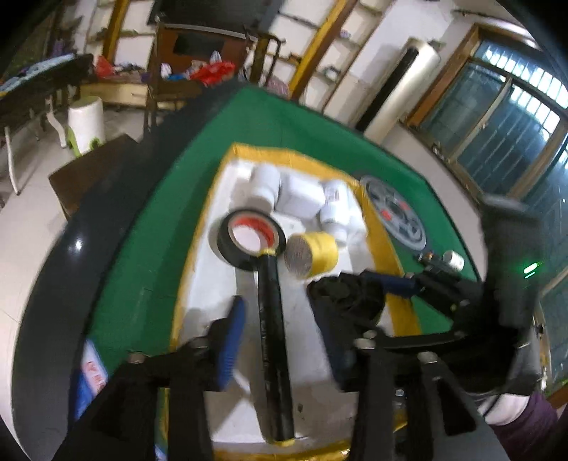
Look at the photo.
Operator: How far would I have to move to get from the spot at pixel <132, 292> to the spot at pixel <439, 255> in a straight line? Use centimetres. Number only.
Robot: 53.1
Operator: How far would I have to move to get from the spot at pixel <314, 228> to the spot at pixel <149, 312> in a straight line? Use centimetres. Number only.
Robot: 19.0
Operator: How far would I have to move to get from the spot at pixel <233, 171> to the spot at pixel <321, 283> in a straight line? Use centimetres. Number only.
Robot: 15.8
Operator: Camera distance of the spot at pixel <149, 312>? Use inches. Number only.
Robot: 5.1
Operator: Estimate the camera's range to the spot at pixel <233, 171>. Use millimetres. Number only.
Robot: 233
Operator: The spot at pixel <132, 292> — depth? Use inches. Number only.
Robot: 5.1
